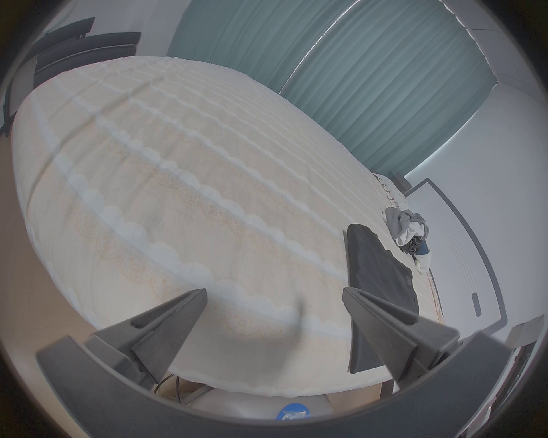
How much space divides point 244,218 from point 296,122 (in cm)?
61.6

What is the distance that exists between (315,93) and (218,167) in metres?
1.603

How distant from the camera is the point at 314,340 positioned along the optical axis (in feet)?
0.375

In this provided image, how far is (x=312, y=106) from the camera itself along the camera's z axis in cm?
124.8

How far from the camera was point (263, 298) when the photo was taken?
4.54 inches

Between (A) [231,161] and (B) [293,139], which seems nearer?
(A) [231,161]

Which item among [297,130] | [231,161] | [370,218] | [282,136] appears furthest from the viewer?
[297,130]

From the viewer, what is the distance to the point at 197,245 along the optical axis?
0.358ft

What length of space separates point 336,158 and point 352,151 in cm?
115.6

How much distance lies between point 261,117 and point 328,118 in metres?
1.333

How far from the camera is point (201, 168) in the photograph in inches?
6.10

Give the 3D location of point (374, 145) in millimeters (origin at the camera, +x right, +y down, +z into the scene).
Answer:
(1111, -807, 1324)

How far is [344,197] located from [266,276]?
0.313 metres

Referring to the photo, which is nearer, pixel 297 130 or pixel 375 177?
pixel 297 130

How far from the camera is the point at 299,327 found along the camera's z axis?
11.6cm

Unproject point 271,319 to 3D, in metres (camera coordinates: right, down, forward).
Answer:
(-0.001, 0.082, 0.108)

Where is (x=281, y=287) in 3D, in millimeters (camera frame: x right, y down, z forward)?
(8, 63, 131)

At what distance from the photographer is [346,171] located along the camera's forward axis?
0.547 meters

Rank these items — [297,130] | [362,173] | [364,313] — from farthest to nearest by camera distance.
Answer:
[362,173]
[297,130]
[364,313]

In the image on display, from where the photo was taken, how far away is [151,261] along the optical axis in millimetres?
83

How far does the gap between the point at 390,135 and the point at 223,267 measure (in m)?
1.929

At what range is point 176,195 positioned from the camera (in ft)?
0.396

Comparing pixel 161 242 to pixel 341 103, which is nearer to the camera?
pixel 161 242
